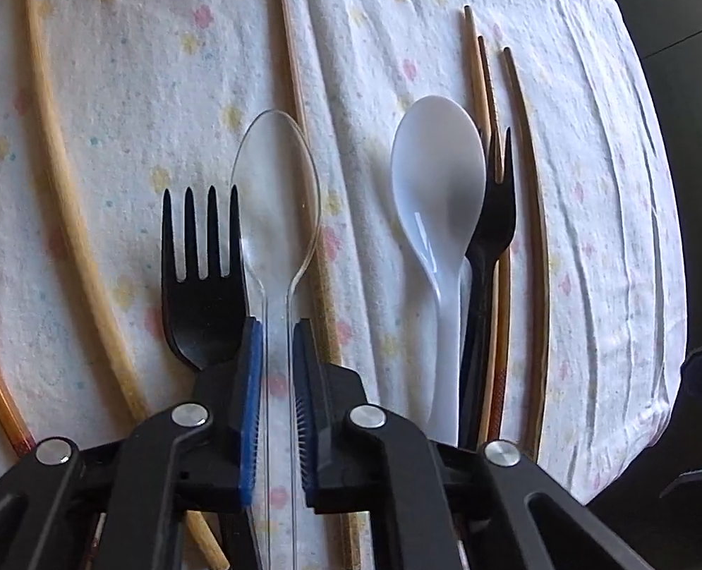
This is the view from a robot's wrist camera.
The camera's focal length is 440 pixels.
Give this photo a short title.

Gripper over assorted cutlery

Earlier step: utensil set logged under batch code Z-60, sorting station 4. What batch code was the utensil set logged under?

The utensil set was logged under batch code Z-60.

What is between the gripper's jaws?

The clear plastic spoon's handle

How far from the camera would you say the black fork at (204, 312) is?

124 mm.

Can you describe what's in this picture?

A black gripper with its jaws around a clear spoon, with a white spoon, black forks and wooden sticks laid out on a white cloth with coloured spots.

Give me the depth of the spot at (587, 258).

Around 205 mm.

